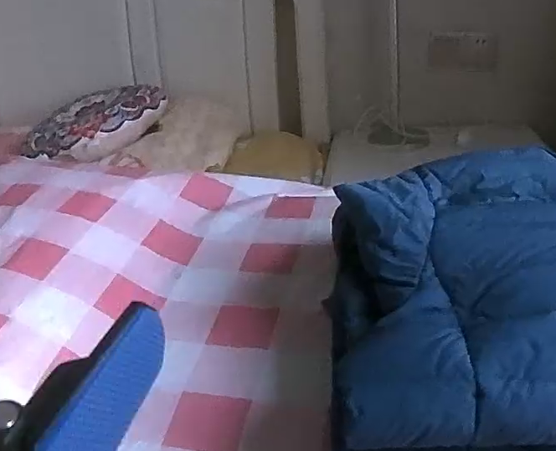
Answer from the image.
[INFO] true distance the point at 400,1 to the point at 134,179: 84 cm
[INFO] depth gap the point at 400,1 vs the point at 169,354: 70 cm
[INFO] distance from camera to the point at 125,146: 106 cm
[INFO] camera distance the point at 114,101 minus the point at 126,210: 56 cm
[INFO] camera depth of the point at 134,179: 64 cm
